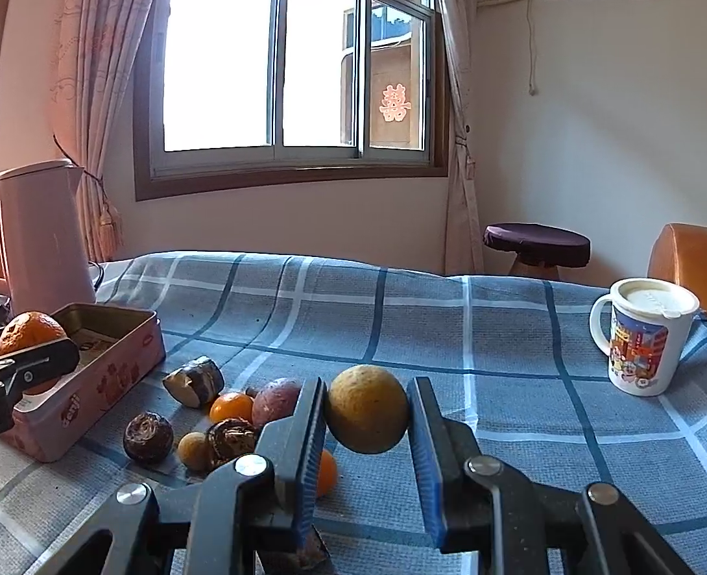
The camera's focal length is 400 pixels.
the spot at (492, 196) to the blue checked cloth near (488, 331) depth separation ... 2.1 metres
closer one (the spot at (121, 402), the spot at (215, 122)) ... the spot at (121, 402)
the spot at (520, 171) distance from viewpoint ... 2.4 metres
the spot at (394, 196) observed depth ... 2.1 metres
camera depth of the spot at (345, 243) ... 1.9 metres
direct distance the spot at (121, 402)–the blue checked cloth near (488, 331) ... 0.4 metres
